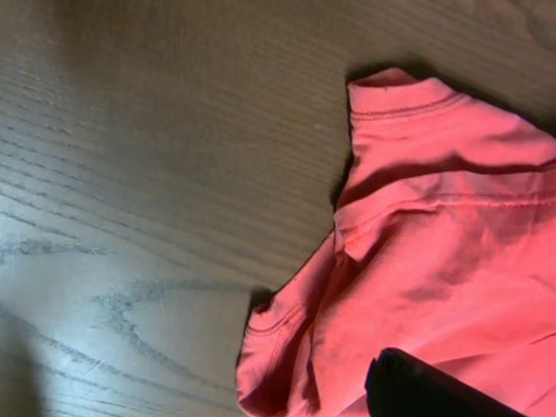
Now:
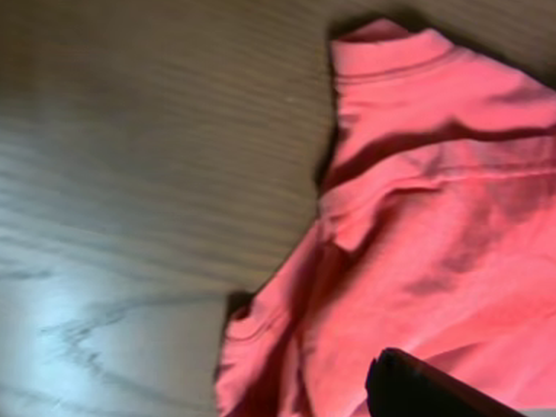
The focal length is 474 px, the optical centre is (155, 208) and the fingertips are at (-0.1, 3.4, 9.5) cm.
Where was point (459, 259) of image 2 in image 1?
[452, 273]
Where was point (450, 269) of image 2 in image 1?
[444, 281]
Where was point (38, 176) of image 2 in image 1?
[105, 169]
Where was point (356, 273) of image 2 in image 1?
[361, 278]
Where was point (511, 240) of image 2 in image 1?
[500, 260]
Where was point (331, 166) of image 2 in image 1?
[345, 186]
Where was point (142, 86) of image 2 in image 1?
[197, 106]
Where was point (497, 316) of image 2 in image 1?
[492, 329]
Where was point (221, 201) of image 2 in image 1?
[252, 206]
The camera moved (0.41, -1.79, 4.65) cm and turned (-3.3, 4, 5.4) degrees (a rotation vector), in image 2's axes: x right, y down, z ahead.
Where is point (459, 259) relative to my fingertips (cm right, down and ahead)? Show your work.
Same point in image 1: (452, 273)
Lens distortion: small
Without the rotation = (452, 273) rotated by (3.3, -4, -5.4) degrees = (410, 218)
Shift in x = 410 − 459 = -49 px
Pixels from centre = 410 − 155 = 255 px
Depth = (focal length × move right − pixels from centre × move ahead) / shift = (474 × 0.41 − 255 × 4.65) / (-49) = (194.34 − 1185.75) / (-49) = -991.41 / (-49) = 20.2 cm
Right of the camera ≈ 13.1 cm
Down from the camera ≈ 2.2 cm
From the fingertips = (right, down, depth) − fingertips = (13.1, 2.2, 20.2) − (-0.1, 3.4, 9.5) = (13.2, -1.2, 10.7) cm
Would closing now pinch that exact spot? no
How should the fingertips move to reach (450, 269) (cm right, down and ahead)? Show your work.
Same point in image 1: (444, 281)
Lens distortion: small
Without the rotation = (444, 281) rotated by (3.3, -4, -5.4) degrees = (403, 226)
Shift in x = 403 − 450 = -47 px
Pixels from centre = 403 − 155 = 248 px
Depth = (focal length × move right − pixels from centre × move ahead) / shift = (474 × 0.41 − 248 × 4.65) / (-47) = (194.34 − 1153.2) / (-47) = -958.86 / (-47) = 20.4 cm
Right of the camera ≈ 12.9 cm
Down from the camera ≈ 2.6 cm
From the fingertips = (right, down, depth) − fingertips = (12.9, 2.6, 20.4) − (-0.1, 3.4, 9.5) = (13.0, -0.8, 10.9) cm
Would closing now pinch that exact spot? no
